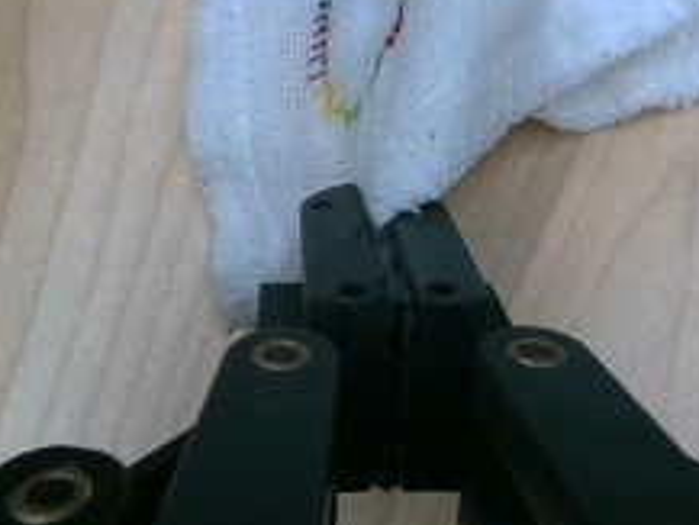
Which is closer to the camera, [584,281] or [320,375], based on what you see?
[320,375]

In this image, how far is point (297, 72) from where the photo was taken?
10.9cm

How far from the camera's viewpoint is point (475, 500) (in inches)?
3.27

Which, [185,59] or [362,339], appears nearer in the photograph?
[362,339]

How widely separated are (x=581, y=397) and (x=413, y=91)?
52mm

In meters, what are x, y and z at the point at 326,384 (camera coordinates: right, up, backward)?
(-0.002, -0.012, -0.071)

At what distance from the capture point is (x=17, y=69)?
133 mm

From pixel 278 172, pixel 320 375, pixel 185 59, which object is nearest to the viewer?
pixel 320 375

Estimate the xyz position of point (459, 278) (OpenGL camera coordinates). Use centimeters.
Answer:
(1.3, -0.2, -8.5)

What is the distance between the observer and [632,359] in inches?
4.13

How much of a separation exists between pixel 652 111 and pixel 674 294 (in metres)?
0.03

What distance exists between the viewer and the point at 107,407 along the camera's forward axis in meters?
0.11

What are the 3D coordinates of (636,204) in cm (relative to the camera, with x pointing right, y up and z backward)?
(4.5, 0.9, -11.1)

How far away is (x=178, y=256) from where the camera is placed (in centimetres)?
11.8

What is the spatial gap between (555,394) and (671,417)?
0.04m

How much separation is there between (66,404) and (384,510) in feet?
0.18

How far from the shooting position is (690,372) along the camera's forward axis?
10.3 centimetres

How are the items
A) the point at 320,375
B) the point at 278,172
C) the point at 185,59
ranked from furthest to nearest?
the point at 185,59 > the point at 278,172 > the point at 320,375

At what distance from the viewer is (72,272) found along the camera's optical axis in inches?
4.70

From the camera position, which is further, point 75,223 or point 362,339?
point 75,223

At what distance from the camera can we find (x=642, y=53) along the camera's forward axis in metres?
0.12

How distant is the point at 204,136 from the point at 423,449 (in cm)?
6.7

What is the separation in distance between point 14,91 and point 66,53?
0.01 metres
